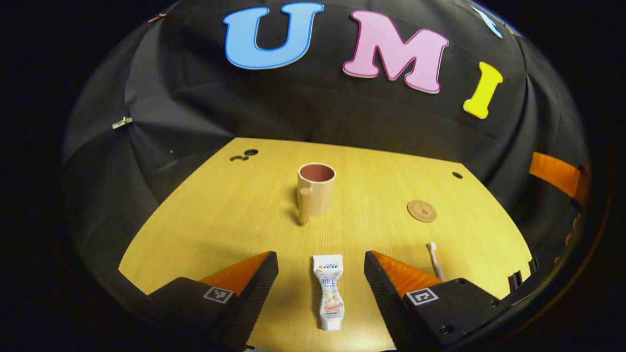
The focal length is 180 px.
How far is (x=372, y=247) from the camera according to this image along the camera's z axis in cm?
30.8

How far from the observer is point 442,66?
0.35m

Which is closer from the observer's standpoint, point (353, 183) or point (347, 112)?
point (353, 183)

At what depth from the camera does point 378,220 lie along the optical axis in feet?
1.21

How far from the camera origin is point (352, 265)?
0.27 metres

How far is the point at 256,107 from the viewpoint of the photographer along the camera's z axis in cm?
57.3

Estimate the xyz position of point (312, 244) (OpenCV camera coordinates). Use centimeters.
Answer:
(-0.3, 14.8, 31.2)

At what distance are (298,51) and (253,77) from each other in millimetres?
177

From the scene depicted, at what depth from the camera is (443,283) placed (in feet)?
0.21

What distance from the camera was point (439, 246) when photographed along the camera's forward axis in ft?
0.94

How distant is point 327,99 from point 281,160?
0.28 metres

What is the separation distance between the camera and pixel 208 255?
0.26 metres

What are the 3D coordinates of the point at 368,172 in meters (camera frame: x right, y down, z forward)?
(0.177, -0.012, 0.545)

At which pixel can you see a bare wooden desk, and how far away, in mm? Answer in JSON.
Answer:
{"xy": [235, 216], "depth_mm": 358}

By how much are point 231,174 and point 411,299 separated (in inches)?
21.22

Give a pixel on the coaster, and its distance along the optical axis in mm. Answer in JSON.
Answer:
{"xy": [421, 211], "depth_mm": 389}

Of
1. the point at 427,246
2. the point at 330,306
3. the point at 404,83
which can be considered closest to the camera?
the point at 330,306

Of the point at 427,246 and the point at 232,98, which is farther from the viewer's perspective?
the point at 232,98

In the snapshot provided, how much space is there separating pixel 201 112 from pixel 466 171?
1188 mm

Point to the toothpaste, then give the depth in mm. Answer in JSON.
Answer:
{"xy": [328, 292], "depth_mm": 200}

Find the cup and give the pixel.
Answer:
(315, 190)
